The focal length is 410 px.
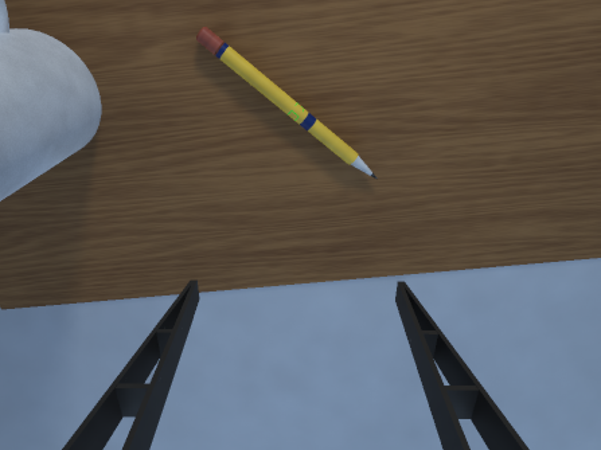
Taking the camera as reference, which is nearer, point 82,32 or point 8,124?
point 8,124

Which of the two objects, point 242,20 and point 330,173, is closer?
point 242,20

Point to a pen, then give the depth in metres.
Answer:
[280,98], 0.251 metres

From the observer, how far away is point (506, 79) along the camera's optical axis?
0.848 feet

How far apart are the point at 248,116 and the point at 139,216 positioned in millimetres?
111

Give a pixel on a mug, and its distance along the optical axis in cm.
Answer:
[12,104], 17.8 cm

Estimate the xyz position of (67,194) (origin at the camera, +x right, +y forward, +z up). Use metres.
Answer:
(-0.165, 0.287, 0.022)

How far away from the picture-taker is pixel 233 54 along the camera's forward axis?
9.41 inches

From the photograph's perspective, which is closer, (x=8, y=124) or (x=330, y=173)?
(x=8, y=124)

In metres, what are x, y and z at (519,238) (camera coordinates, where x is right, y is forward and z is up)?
(0.168, 0.314, -0.010)

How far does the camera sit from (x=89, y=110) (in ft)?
0.799

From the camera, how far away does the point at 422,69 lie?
0.834 feet

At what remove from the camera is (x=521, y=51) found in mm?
251

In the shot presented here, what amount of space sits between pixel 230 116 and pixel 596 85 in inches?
9.34

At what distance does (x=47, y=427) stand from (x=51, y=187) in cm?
26.5

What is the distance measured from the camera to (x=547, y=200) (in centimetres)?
30.0

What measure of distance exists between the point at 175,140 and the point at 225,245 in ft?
0.283

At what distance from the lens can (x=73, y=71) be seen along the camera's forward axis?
232 mm

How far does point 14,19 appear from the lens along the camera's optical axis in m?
0.235
